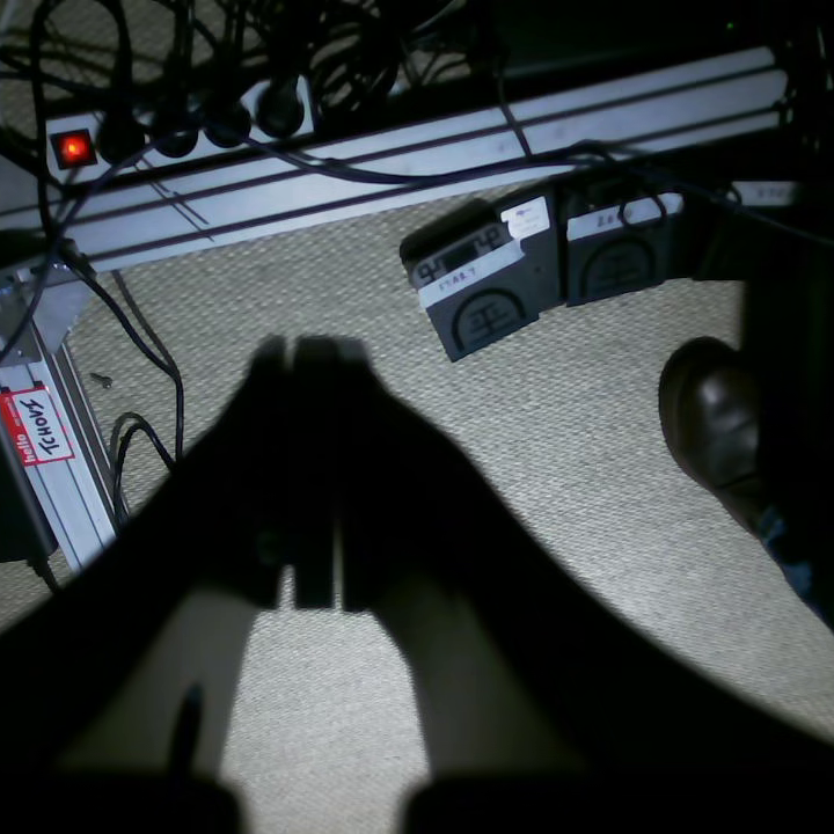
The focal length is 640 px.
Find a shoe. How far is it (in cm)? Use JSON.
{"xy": [709, 386], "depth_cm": 63.4}
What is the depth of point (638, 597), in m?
0.83
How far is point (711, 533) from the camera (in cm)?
79.8
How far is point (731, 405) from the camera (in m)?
0.63
